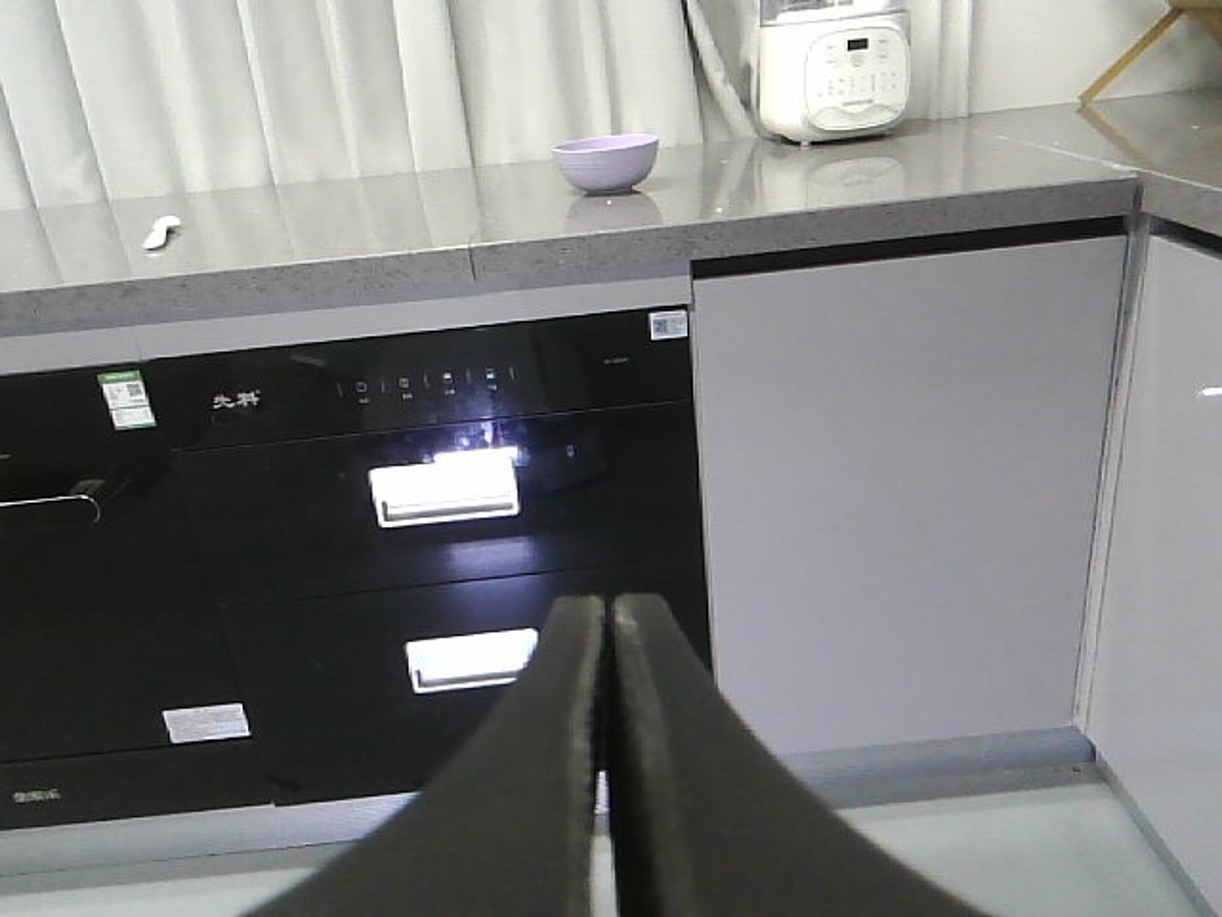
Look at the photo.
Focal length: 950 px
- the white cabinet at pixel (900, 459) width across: 445 mm
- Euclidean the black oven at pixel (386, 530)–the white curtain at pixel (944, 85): 1103 mm
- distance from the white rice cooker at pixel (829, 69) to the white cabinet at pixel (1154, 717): 902 mm
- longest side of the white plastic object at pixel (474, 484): 172 mm
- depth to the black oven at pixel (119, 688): 1182 mm
